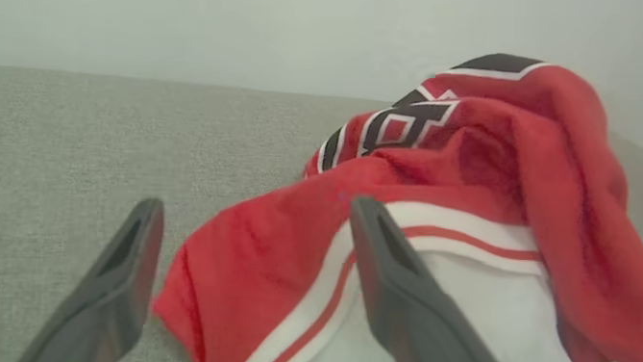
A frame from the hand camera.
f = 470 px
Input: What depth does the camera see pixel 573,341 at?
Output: It's about 16.6 cm away.
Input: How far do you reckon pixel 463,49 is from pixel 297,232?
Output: The distance is about 57.0 cm.
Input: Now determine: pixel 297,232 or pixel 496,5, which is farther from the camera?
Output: Pixel 496,5 is the farther one.
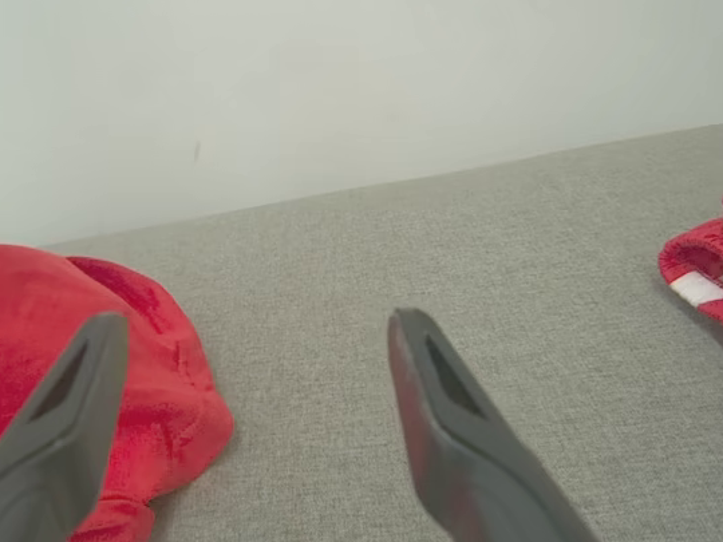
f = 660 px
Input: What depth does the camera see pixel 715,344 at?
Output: It's about 27.8 cm away.
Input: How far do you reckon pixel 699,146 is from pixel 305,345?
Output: The distance is about 30.9 cm.
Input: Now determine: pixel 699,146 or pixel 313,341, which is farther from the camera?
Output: Pixel 699,146 is the farther one.
